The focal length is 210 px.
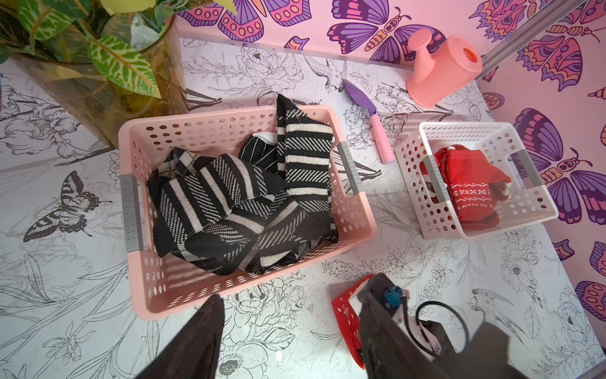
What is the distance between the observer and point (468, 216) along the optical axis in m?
0.403

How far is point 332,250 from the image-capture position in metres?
0.285

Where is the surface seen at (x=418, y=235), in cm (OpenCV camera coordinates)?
(22.8, 8.5, 43.6)

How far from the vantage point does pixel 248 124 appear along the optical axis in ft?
1.063

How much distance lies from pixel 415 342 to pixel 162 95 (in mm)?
380

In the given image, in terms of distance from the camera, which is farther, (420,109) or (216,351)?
(420,109)

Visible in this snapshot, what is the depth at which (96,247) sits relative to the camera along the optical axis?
0.260m

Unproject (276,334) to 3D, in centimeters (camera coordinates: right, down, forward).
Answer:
(-3.8, 19.0, 30.0)

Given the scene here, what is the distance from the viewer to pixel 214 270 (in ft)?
0.949

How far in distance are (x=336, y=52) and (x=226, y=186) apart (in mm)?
455

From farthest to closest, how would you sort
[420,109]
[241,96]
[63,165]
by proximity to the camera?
[420,109], [241,96], [63,165]

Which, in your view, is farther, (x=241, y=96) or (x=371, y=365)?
(x=241, y=96)

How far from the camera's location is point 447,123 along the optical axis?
17.20 inches

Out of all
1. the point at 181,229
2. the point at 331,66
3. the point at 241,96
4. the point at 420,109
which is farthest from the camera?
the point at 420,109

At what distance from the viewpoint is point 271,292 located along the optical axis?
0.314 metres

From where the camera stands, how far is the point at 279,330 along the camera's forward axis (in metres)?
0.303

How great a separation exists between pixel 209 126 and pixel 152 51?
0.106m

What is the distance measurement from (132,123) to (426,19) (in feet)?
2.113

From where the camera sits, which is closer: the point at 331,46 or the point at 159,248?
the point at 159,248

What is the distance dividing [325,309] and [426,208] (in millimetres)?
259

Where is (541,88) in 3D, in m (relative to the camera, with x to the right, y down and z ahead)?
(0.628, -0.250, 0.593)

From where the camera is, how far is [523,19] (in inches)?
22.68

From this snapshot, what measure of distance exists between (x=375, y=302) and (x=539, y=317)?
63.9cm
